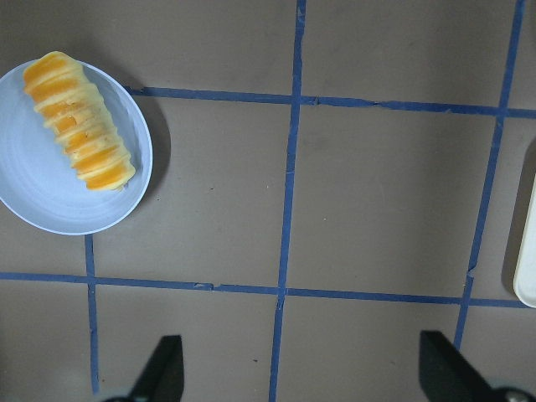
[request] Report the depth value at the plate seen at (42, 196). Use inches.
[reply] From the viewpoint of this photo, the plate seen at (42, 196) is 18.4in away.
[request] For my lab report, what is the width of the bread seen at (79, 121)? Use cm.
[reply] To fit around the bread seen at (79, 121), the fingers should spread 6.2cm.
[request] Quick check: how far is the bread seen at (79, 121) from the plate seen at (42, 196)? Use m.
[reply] A string stretched from the bread seen at (79, 121) to the plate seen at (42, 196) would measure 0.129m.
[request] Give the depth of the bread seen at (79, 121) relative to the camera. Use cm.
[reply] From where the picture was taken, the bread seen at (79, 121) is about 40.2cm away.
